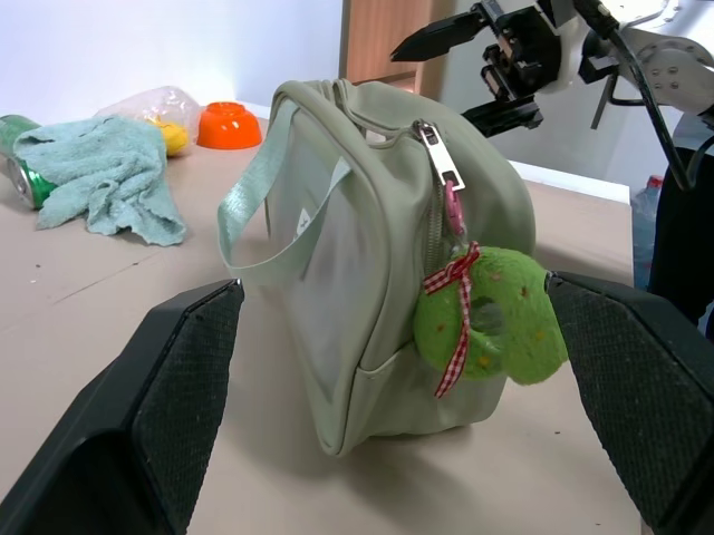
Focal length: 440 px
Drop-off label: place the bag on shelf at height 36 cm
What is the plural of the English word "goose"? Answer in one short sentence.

The plural of "goose" is "geese".

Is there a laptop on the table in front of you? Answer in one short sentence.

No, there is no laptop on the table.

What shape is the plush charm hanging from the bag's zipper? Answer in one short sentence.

It is a rounded ring with a hole in the middle, like a wreath or donut.

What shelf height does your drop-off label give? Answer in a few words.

36 cm

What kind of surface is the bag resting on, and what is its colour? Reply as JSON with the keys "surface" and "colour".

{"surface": "table", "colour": "beige"}

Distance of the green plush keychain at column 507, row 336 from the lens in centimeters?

Approximately 16.3 cm.

